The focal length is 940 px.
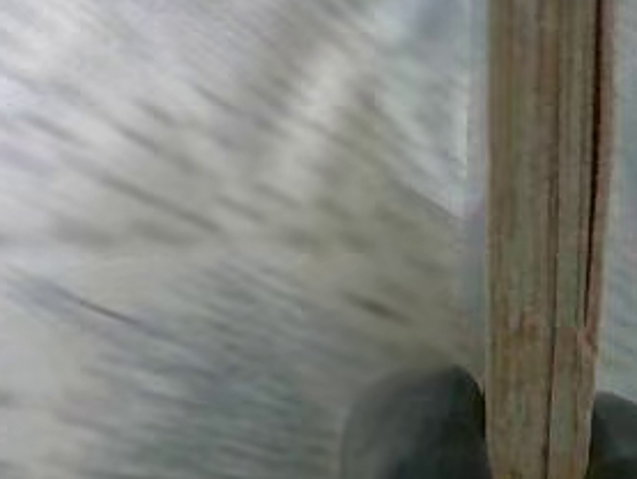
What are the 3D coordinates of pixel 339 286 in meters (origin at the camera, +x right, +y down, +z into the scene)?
(0.007, 0.014, 0.278)

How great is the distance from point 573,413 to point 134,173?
207mm

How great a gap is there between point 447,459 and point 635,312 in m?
0.31

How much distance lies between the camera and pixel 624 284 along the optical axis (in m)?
0.37

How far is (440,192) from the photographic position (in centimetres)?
34.0

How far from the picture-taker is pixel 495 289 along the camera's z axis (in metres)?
0.08

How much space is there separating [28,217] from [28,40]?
2.55 inches

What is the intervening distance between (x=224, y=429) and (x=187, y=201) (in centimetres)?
7.2

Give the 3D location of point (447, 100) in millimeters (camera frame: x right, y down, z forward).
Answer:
(53, -56, 386)

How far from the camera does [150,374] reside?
224 mm

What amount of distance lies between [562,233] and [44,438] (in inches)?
6.10

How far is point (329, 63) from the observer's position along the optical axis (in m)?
0.35

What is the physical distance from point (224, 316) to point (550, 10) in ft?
0.60

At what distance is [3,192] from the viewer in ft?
0.79

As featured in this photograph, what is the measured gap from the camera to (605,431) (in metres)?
0.08

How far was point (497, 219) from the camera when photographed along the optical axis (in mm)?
76

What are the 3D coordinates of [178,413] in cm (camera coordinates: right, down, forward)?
(-3.2, 4.1, 22.1)

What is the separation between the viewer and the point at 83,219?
9.72 inches
